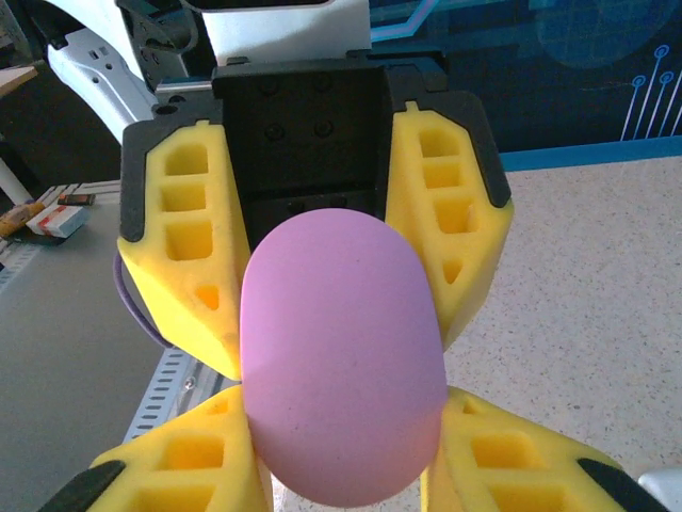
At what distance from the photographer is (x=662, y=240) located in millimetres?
502

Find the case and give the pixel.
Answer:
(341, 352)

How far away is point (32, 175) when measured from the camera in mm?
1926

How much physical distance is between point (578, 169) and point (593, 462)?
26.74 inches

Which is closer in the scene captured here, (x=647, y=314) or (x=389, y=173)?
(x=389, y=173)

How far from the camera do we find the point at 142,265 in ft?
0.301

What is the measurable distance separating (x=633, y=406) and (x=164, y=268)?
0.427 metres

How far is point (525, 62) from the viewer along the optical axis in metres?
0.618

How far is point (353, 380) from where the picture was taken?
0.257 ft

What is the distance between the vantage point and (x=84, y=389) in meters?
0.490

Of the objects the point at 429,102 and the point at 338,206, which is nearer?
the point at 429,102

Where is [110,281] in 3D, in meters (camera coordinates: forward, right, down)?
(0.629, -0.352, 0.031)

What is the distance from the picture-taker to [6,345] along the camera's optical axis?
564mm

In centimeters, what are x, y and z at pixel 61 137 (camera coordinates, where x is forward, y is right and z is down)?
(177.1, -120.7, -52.8)

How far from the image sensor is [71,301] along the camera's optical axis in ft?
1.998

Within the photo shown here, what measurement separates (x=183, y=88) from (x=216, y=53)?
17 millimetres

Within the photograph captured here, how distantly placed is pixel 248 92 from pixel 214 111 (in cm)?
1.5

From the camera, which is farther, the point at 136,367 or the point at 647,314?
the point at 136,367
